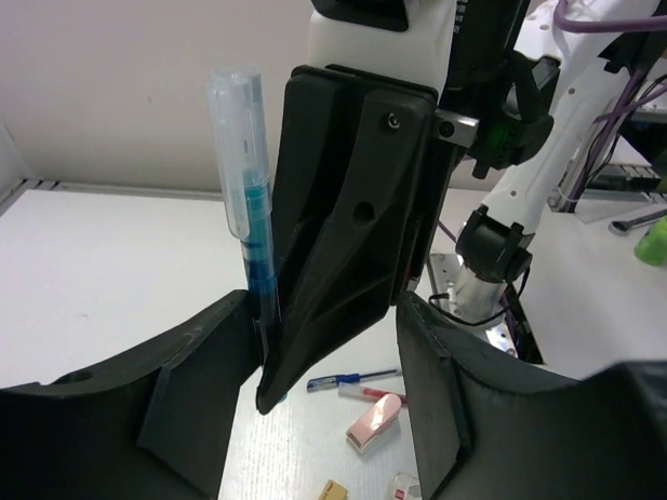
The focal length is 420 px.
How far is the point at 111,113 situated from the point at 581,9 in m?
0.746

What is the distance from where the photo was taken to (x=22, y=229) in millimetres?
677

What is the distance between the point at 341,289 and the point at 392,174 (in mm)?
51

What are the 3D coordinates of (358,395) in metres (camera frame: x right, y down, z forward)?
(0.029, 0.172, 0.497)

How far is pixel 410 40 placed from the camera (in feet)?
0.495

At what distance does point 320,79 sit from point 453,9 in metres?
0.053

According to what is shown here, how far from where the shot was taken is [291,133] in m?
0.162

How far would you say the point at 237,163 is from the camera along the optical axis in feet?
0.345

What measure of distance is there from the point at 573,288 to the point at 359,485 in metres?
0.461

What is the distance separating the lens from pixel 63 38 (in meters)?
0.679

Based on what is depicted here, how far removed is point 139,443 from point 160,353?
0.078 feet

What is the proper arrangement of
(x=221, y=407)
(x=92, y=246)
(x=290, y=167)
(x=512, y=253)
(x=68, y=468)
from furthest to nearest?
1. (x=92, y=246)
2. (x=512, y=253)
3. (x=290, y=167)
4. (x=221, y=407)
5. (x=68, y=468)

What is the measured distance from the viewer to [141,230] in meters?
0.696

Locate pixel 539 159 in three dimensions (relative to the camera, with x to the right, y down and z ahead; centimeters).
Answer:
(22.3, -9.8, 45.2)

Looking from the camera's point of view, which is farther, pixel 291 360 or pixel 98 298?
pixel 98 298

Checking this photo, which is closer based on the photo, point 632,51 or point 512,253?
point 632,51

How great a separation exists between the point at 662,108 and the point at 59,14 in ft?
4.281

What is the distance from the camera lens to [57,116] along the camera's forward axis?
768mm

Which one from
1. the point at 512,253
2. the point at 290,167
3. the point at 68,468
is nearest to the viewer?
the point at 68,468

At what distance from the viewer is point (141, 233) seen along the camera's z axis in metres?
0.692

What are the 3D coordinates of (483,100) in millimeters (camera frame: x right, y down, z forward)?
(90, -89, 251)

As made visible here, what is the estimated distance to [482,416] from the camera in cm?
6.1
